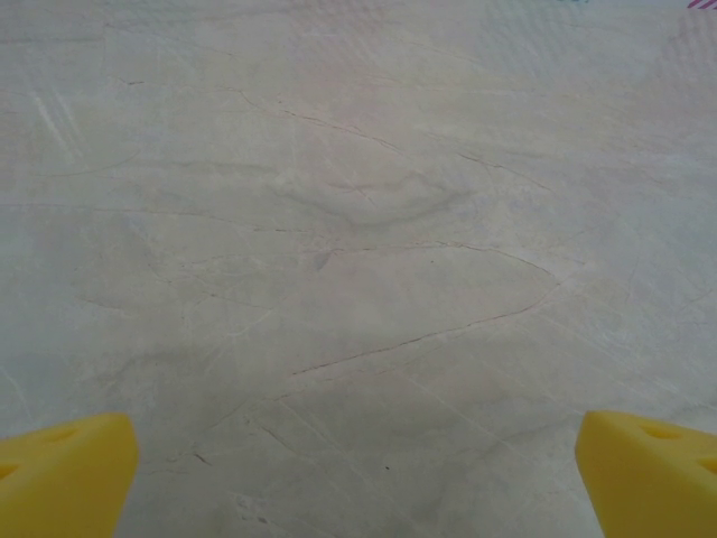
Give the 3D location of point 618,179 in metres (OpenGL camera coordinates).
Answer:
(0.141, 0.048, -0.231)

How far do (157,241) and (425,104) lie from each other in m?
0.172

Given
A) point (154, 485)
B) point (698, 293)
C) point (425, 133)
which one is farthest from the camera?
point (425, 133)

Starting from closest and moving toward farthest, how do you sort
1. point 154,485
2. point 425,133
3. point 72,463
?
point 72,463
point 154,485
point 425,133

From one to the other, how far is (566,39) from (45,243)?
14.07 inches

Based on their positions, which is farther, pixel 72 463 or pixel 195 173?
pixel 195 173

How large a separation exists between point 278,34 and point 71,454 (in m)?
0.306

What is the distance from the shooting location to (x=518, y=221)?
0.687 ft

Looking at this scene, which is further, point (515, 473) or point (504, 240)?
point (504, 240)

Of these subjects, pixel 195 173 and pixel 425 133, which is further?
pixel 425 133

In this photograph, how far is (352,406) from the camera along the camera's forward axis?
153 millimetres

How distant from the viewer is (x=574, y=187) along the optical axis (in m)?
0.226

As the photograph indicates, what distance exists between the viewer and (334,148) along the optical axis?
235 mm

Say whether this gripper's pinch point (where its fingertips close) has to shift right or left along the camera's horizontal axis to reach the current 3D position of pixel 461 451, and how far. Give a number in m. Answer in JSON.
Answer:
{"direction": "right", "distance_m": 0.035}

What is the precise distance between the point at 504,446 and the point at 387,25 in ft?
0.982

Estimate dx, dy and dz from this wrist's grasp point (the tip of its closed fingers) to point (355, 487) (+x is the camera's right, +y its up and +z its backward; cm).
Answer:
(0.0, -3.3, -4.5)

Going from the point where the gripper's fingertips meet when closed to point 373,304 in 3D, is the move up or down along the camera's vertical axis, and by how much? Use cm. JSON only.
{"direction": "up", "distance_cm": 2.2}

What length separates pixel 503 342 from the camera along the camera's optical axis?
170mm

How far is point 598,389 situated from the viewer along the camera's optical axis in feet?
0.525

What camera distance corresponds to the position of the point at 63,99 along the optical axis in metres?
0.252

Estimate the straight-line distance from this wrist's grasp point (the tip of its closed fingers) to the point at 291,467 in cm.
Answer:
5.8

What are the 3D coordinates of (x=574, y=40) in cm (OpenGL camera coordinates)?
(16.4, 17.0, -32.2)

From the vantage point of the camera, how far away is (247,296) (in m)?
0.178

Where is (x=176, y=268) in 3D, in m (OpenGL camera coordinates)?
(-0.074, 0.001, -0.184)

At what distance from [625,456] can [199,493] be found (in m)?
0.117

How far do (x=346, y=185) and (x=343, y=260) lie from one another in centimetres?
4.7

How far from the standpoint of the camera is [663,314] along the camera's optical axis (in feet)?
0.595
